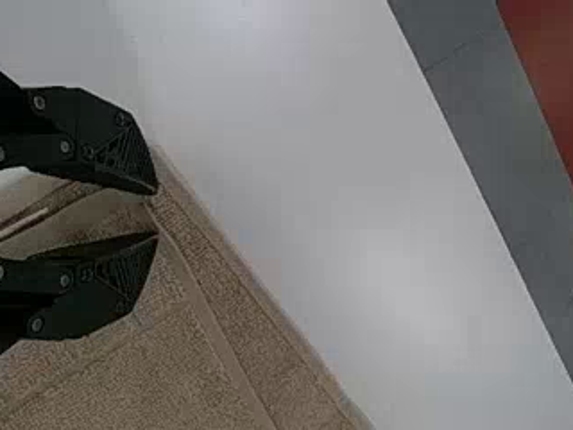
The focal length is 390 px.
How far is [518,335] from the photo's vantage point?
1.116 feet

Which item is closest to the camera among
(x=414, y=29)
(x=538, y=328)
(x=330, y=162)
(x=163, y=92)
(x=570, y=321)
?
(x=163, y=92)

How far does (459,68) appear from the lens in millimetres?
1488

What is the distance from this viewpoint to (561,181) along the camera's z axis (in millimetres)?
1765

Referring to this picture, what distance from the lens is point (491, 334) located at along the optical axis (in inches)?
12.79

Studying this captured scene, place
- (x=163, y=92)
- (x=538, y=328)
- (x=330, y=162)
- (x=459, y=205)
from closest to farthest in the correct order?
(x=163, y=92) < (x=330, y=162) < (x=459, y=205) < (x=538, y=328)

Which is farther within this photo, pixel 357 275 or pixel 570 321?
pixel 570 321

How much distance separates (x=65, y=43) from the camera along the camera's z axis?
194mm

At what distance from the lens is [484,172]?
152.5 centimetres

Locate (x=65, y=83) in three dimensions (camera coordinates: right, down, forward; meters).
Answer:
(-0.111, -0.066, 0.194)

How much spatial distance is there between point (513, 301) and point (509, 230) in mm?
1429

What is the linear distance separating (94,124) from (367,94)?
0.641 feet

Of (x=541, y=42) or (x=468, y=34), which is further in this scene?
(x=541, y=42)

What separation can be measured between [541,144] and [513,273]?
5.597 ft

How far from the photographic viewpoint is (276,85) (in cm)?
24.5

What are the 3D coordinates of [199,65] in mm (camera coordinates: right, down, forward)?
(-50, -87, 223)

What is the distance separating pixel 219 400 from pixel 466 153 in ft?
4.91

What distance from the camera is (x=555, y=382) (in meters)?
0.36

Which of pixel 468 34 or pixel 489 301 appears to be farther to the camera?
pixel 468 34

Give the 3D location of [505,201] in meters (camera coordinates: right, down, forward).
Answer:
(0.900, -0.055, 1.577)

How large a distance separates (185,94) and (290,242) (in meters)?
0.11

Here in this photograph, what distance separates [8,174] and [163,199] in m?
0.07

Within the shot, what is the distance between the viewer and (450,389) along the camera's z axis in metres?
0.30
